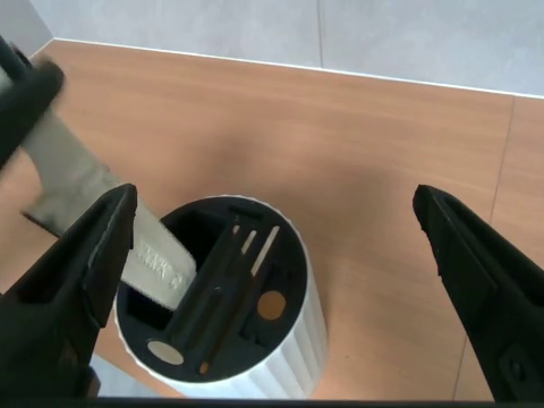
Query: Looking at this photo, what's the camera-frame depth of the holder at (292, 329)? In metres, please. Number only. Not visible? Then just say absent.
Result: 0.250
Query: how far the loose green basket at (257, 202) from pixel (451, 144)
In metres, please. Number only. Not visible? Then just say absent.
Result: absent
